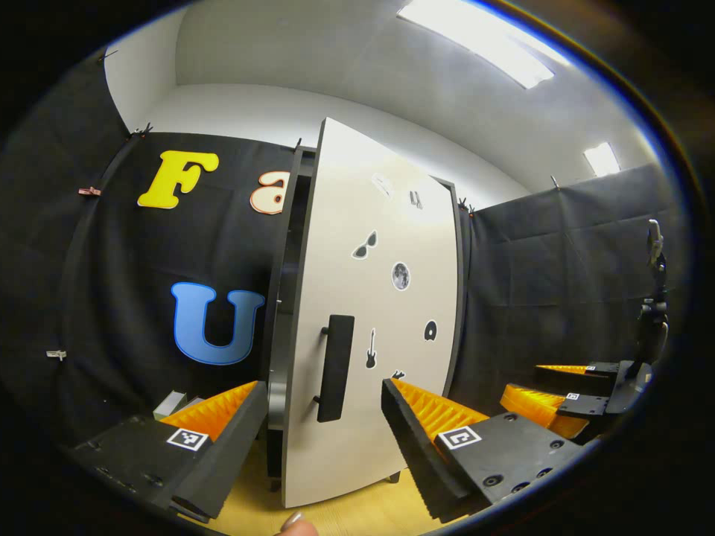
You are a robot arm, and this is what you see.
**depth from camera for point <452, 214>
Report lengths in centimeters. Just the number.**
47.7

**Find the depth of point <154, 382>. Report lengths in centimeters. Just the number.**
48.5

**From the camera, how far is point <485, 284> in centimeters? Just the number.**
119.1

